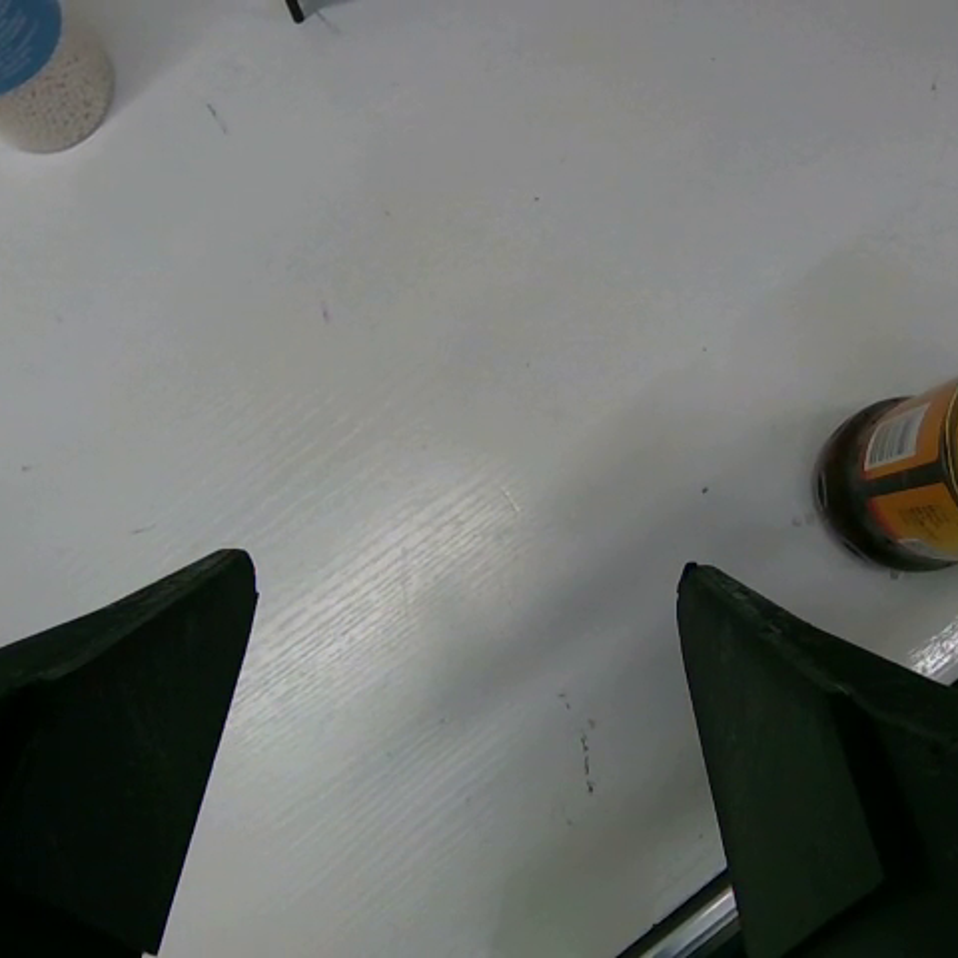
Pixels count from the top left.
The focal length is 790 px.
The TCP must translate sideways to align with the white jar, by 174 mm left.
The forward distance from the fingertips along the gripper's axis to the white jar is 226 mm.
